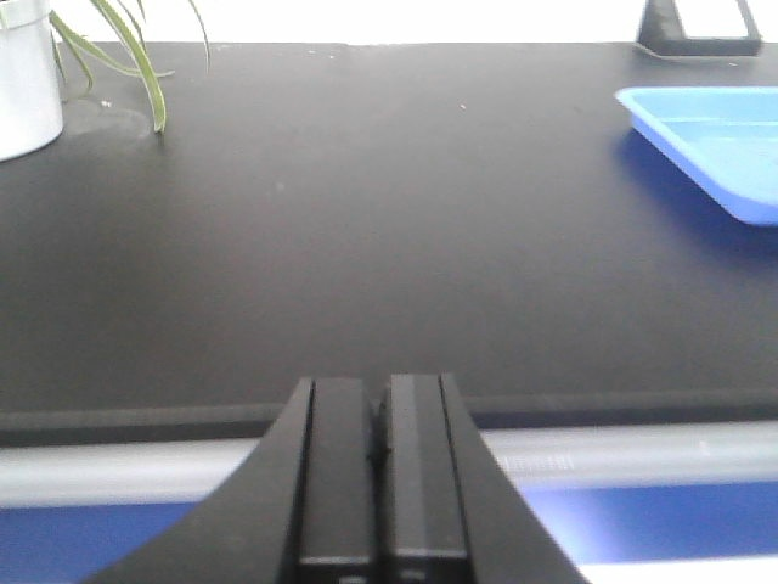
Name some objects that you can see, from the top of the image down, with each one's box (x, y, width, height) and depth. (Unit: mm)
white plant pot: [0, 0, 63, 161]; 543 mm
blue plastic tray: [616, 86, 162, 139]; 609 mm

